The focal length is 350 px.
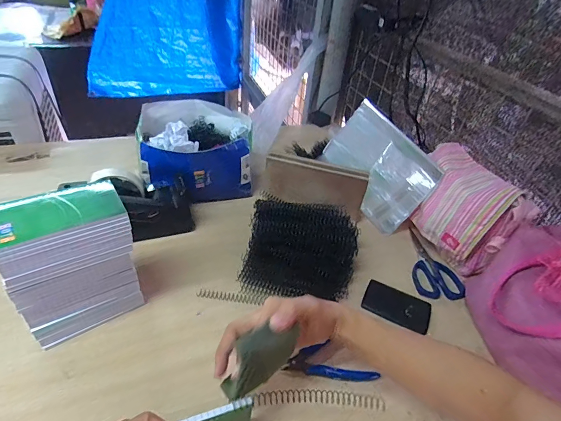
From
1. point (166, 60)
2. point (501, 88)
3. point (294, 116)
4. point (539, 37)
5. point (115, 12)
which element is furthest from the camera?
point (166, 60)

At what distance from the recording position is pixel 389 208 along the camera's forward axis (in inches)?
28.35

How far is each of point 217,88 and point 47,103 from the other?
1221mm

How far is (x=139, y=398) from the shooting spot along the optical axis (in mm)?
412

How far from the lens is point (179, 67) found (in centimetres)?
196.1

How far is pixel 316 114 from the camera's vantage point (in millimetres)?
1107

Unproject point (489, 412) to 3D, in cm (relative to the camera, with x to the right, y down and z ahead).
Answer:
(21.2, 20.4, 35.1)

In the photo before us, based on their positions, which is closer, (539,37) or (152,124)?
(539,37)

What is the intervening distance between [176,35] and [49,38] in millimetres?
748

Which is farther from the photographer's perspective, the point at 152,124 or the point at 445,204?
the point at 152,124

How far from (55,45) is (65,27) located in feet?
0.425

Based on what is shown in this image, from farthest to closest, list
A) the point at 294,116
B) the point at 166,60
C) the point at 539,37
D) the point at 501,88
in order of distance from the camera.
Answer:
1. the point at 166,60
2. the point at 294,116
3. the point at 501,88
4. the point at 539,37

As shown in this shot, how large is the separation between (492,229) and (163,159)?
588 mm

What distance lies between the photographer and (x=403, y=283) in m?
0.608

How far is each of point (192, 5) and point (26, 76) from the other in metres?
1.190

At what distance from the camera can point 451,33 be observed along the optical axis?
714 mm

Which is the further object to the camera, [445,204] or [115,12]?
[115,12]

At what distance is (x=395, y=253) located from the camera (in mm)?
663

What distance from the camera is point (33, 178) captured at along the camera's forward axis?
717mm

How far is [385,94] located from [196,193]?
1.943 ft

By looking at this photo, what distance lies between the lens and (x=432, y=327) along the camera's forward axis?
0.551m

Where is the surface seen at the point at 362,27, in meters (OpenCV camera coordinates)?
(0.228, -0.509, 0.964)

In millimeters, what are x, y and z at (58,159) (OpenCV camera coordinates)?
(-505, -116, 790)
